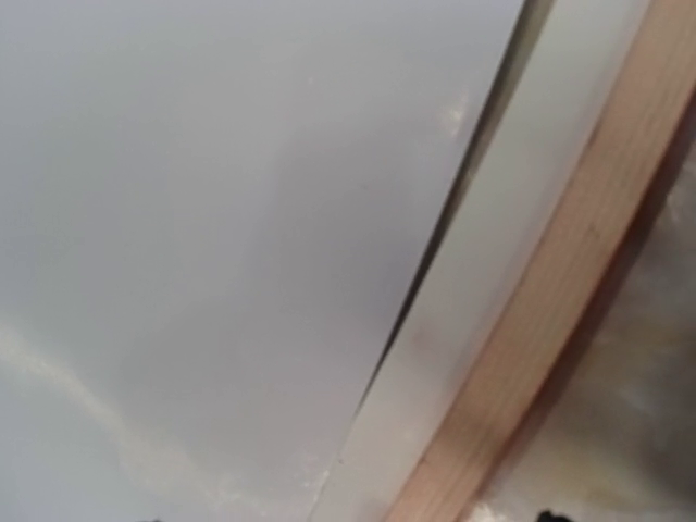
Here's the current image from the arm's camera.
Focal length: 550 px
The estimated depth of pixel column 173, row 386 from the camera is 19.9 cm.
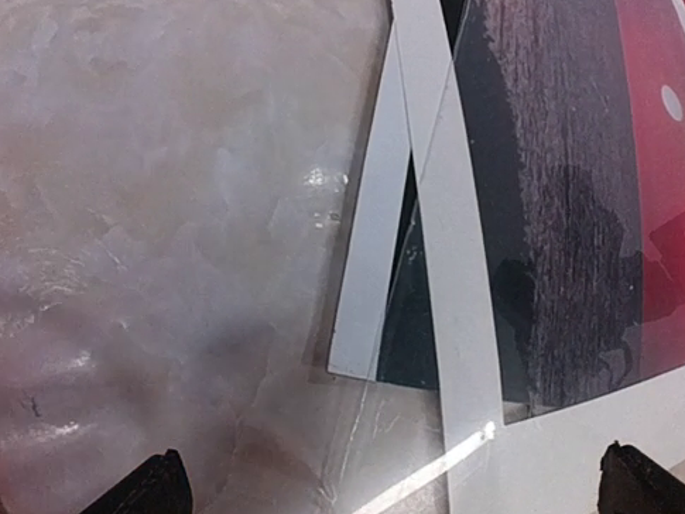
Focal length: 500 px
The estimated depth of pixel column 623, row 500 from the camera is 7.9 cm.
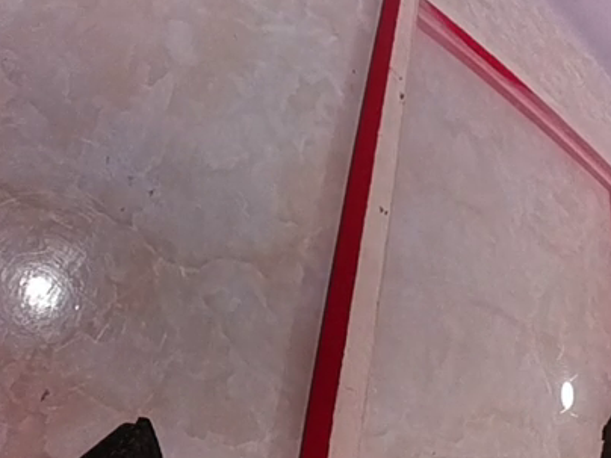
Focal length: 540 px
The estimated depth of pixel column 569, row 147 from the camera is 43.1 cm.
